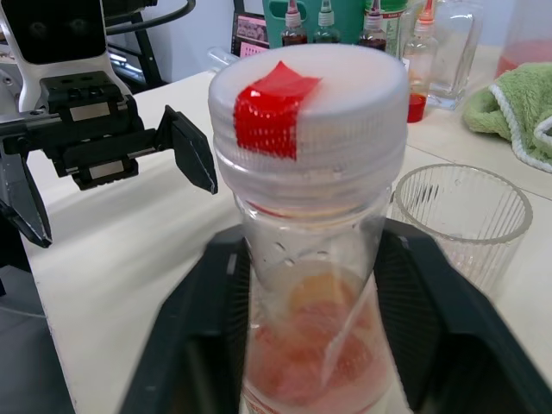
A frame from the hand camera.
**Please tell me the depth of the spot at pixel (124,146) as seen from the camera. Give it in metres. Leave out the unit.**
0.199

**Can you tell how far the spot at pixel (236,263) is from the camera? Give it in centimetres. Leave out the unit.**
7.3

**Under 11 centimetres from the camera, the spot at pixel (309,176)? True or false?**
true

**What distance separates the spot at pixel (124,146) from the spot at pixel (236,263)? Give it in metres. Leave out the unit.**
0.156

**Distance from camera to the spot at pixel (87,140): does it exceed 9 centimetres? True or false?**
true

